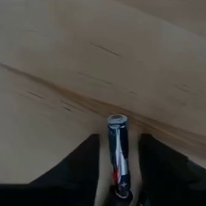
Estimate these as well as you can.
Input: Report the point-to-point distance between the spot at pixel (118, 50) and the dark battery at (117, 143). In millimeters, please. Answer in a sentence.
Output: I get 44 mm.
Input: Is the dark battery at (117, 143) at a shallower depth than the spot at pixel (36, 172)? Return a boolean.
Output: True
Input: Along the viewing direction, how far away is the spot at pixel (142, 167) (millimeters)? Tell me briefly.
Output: Close to 98 mm.
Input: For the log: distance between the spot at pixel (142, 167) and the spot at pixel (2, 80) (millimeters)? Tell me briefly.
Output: roughly 82 mm
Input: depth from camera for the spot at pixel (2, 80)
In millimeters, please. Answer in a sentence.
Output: Its depth is about 100 mm.
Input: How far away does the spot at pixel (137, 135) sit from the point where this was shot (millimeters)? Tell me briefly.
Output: Close to 103 mm.
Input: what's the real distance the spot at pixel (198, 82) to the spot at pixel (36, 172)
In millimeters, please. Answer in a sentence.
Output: I get 101 mm.
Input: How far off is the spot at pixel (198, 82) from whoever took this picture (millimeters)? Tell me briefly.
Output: Roughly 90 mm.
